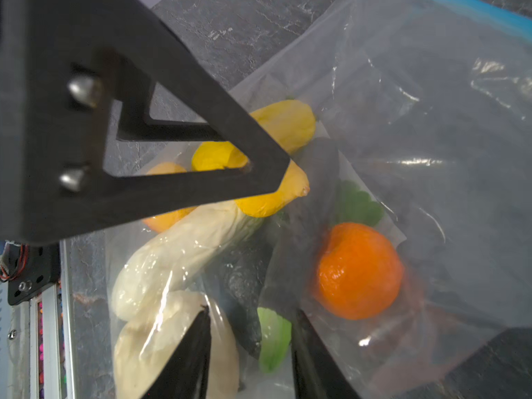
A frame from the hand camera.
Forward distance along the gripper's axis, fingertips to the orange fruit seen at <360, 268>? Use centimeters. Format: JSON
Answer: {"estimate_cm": 4}
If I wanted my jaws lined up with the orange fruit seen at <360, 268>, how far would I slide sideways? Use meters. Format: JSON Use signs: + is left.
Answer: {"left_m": -0.06}
